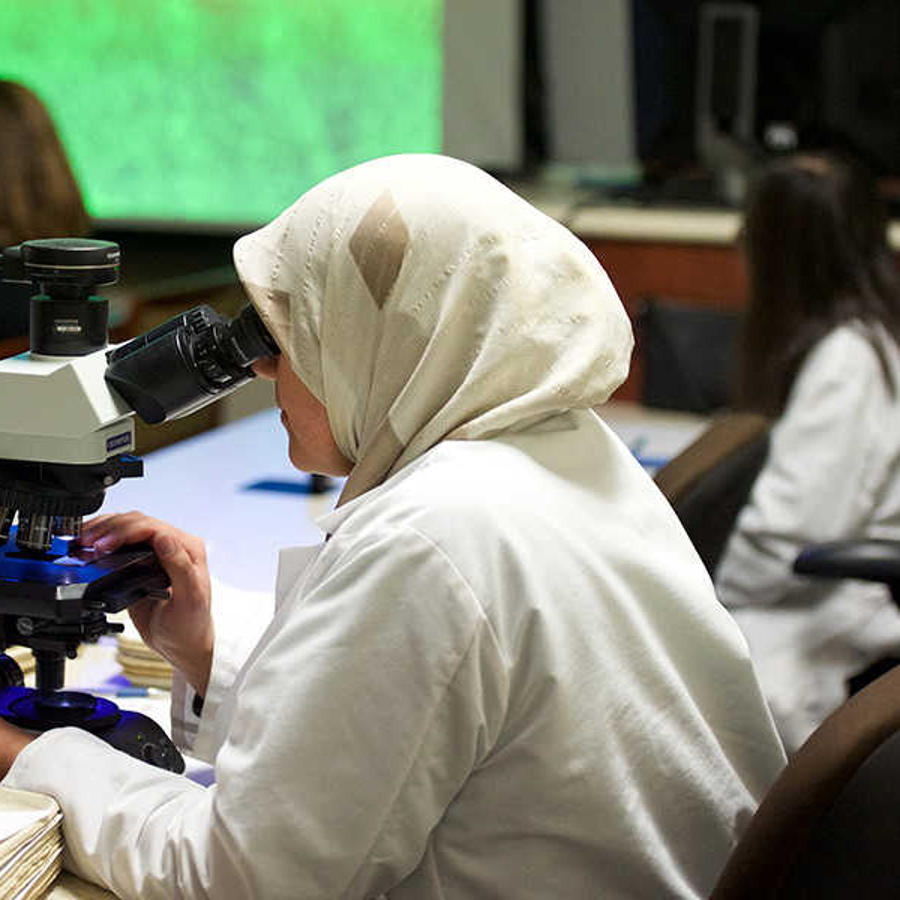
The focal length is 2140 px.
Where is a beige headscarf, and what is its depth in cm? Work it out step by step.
Pixel: (432, 308)
Edges: (234, 260), (627, 356)
Size in the image = sqrt((627 - 234)^2 + (356 - 260)^2) = 405 px
Physical size ≈ 24.4 cm
Depth = focal length * physical size / size in the image = 2140 * 24.4 / 405 = 128.9 cm
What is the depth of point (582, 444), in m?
1.338
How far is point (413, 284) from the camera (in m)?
1.279
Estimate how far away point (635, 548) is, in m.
1.300
